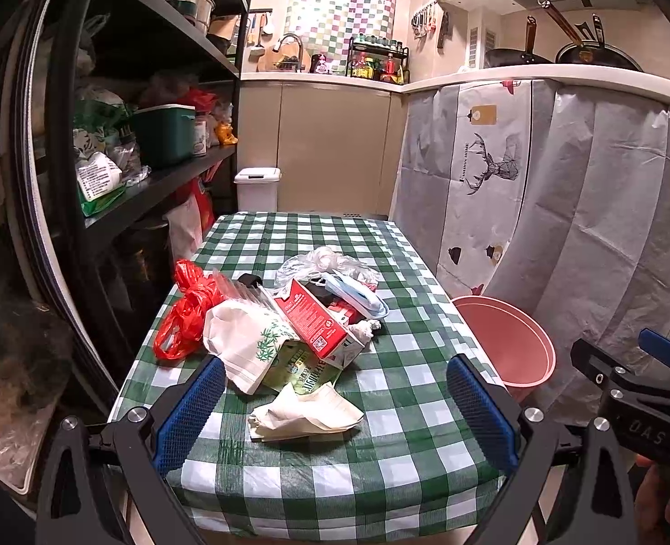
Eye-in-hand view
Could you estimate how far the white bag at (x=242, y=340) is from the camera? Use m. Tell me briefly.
The estimated depth of the white bag at (x=242, y=340) from the camera is 0.270 m.
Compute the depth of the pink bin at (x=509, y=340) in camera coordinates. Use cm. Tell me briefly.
Relative to the camera, the pink bin at (x=509, y=340) sits at a depth of 51.7 cm.
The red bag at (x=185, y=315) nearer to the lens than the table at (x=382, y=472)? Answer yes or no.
No
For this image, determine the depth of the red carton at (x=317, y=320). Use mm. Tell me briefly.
The red carton at (x=317, y=320) has a depth from the camera of 299 mm.
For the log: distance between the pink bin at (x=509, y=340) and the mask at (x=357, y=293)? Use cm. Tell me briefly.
The distance separating the pink bin at (x=509, y=340) and the mask at (x=357, y=293) is roughly 40.8 cm.
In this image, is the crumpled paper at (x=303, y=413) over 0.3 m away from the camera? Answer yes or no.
No
